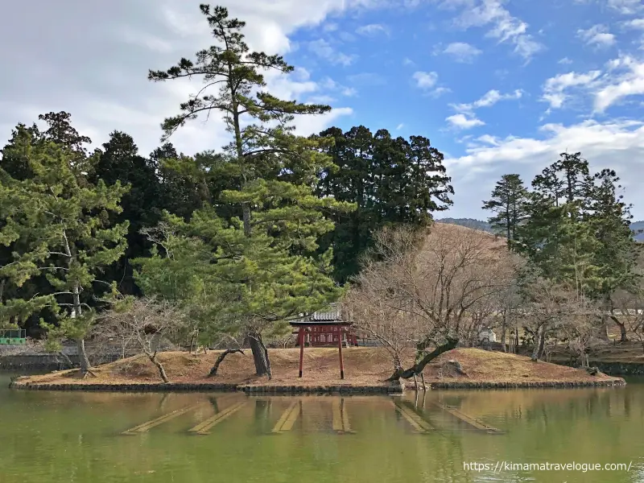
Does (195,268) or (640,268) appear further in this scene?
(640,268)

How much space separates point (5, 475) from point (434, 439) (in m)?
7.37

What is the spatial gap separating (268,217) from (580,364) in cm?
1789

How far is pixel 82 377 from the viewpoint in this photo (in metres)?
22.1

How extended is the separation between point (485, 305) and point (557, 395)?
6647mm

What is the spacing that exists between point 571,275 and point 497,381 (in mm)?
11953

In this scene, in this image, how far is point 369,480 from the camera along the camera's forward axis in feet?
25.6

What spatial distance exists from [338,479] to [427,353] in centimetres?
1204

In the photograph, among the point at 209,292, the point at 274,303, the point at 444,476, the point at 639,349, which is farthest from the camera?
the point at 639,349

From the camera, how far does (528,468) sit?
8398 millimetres

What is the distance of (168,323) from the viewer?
74.0 feet

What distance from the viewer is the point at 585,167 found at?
39.2m

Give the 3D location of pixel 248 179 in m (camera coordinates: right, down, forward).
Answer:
(-2.73, -2.32, 20.62)

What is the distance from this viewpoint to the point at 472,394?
18.7 m

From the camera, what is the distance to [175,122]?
746 inches

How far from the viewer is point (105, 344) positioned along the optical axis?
26828mm

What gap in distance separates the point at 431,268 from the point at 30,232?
715 inches

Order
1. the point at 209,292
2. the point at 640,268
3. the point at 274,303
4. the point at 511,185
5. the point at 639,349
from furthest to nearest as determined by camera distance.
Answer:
the point at 511,185 → the point at 640,268 → the point at 639,349 → the point at 209,292 → the point at 274,303

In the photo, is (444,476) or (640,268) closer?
(444,476)

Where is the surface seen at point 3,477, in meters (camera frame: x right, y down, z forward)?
(-4.65, 3.45, 8.11)

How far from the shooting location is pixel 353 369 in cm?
2227

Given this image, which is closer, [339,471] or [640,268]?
[339,471]

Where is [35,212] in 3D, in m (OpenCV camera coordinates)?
(-11.50, -1.15, 22.33)
